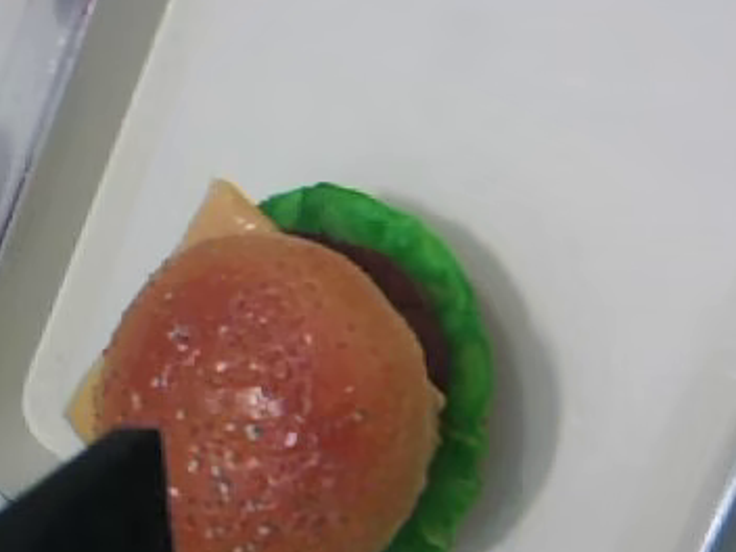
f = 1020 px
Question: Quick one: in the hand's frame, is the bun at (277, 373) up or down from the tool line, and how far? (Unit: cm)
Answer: down: 3.9 cm

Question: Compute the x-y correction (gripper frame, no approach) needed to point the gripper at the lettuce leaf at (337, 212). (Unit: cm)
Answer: left: 3.4 cm, then down: 2.1 cm

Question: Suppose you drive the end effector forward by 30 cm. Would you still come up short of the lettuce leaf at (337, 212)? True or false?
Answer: false

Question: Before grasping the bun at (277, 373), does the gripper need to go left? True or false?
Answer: true

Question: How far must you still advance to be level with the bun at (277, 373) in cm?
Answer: 10.8 cm

